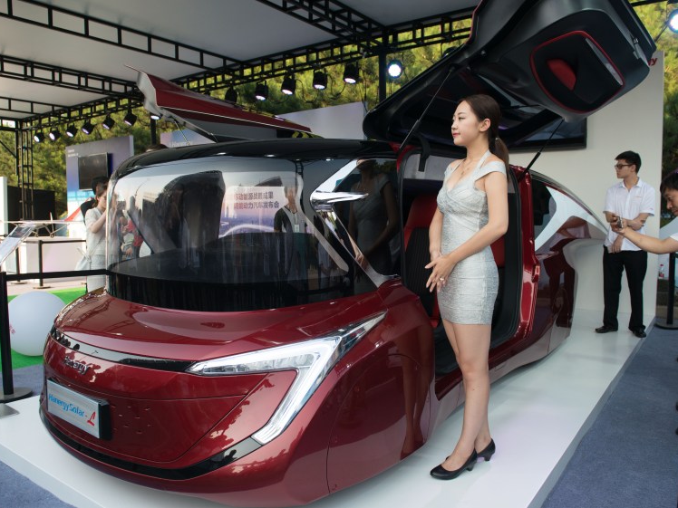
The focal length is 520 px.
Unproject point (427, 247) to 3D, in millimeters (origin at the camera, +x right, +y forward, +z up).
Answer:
(529, 3088, 38)

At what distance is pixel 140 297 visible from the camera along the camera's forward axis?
6.38ft

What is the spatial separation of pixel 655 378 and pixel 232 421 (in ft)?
10.7

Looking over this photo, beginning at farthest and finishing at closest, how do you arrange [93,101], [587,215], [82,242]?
[93,101], [82,242], [587,215]

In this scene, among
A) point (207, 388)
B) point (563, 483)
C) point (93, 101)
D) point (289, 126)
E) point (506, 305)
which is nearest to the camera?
point (207, 388)

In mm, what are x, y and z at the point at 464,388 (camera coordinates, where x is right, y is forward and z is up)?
(544, 2238, -586)

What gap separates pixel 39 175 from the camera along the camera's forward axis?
2662 centimetres

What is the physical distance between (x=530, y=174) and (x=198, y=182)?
212 cm

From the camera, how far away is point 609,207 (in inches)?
193

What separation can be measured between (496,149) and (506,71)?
1.09 feet

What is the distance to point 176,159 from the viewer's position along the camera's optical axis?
1.89m

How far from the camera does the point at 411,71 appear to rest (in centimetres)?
1464

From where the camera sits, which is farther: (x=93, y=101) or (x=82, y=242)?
(x=93, y=101)

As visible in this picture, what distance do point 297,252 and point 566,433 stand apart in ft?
5.58

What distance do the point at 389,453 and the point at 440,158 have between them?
4.58ft

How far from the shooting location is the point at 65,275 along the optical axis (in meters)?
3.60

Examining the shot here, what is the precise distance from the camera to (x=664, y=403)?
3100mm

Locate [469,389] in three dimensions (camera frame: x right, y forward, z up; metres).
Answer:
(0.52, 2.03, -0.54)

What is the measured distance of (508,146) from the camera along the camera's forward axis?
3.12 m

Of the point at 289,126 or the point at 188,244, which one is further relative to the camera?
the point at 289,126

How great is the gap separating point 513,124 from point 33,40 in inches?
382

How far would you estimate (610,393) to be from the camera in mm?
3236

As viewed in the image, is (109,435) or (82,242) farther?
(82,242)
